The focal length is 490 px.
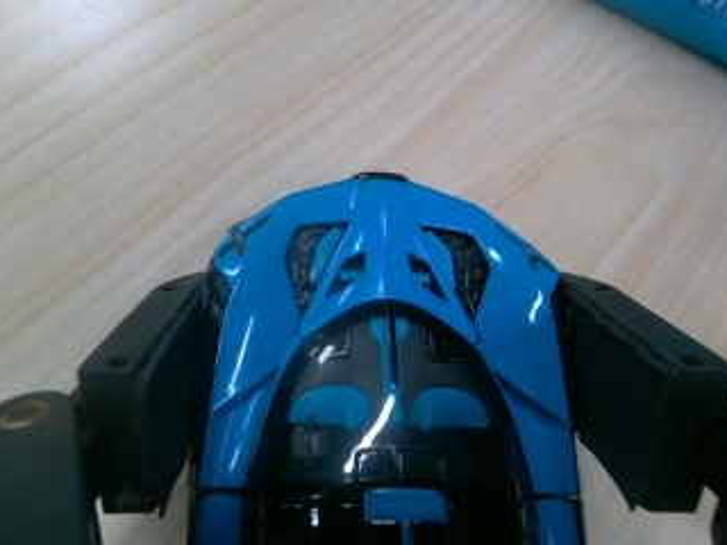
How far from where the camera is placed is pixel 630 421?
7.5 cm

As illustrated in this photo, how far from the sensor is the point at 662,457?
7.0cm

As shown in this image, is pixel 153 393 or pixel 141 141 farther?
pixel 141 141

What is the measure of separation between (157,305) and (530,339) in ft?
0.197

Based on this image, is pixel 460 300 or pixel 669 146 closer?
pixel 460 300

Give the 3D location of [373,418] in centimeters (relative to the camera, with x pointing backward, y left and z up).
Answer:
(-7.2, -0.1, -2.1)

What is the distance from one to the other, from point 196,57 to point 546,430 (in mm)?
129

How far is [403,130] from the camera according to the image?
0.138 meters

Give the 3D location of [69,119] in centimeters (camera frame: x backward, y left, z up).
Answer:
(-12.5, 7.8, 4.1)

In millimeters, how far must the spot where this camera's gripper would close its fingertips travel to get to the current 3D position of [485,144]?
59

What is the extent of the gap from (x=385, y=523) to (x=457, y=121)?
109 mm

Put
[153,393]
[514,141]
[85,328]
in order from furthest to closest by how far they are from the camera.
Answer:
[514,141]
[85,328]
[153,393]

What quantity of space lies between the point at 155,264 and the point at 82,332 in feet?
0.072

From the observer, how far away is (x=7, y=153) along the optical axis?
0.119m

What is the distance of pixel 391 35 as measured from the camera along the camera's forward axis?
0.491 ft

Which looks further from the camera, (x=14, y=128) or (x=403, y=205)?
(x=14, y=128)

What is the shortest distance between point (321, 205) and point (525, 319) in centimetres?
3.9

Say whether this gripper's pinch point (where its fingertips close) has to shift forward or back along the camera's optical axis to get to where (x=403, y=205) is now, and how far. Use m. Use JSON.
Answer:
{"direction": "back", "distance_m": 0.029}

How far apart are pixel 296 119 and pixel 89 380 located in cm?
9.4

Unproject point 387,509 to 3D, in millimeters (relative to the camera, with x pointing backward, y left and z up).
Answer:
(-67, -3, -32)

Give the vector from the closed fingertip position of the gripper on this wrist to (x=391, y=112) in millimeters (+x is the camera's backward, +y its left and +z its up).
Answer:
(-26, -5, 52)

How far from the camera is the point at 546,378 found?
0.258ft

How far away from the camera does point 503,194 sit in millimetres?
134

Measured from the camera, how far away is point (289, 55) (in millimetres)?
142

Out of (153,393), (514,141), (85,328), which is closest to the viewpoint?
(153,393)

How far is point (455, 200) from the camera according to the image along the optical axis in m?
0.087

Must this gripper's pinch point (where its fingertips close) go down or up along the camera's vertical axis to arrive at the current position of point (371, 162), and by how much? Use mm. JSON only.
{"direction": "up", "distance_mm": 36}
